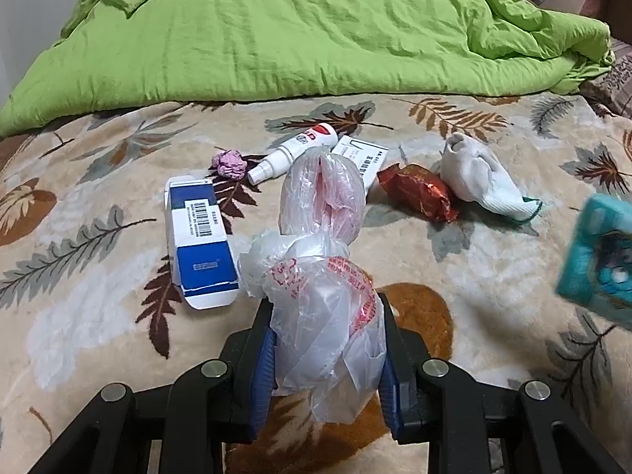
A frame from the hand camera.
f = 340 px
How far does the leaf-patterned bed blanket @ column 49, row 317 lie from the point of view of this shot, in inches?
7.1 in
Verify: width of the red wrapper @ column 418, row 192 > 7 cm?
no
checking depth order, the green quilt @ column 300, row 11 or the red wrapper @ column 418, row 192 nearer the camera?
the red wrapper
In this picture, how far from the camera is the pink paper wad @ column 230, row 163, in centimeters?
30.5 cm
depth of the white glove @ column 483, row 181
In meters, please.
0.247 m
